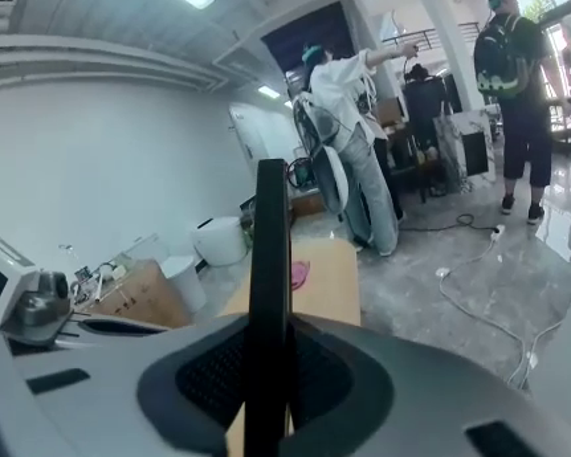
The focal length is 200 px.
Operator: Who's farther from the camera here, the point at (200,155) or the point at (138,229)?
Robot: The point at (200,155) is more distant.
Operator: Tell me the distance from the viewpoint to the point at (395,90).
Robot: Looks like 1.98 m.
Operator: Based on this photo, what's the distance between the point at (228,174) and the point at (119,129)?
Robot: They're about 1.80 m apart.
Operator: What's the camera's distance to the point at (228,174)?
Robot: I'd say 3.14 m.
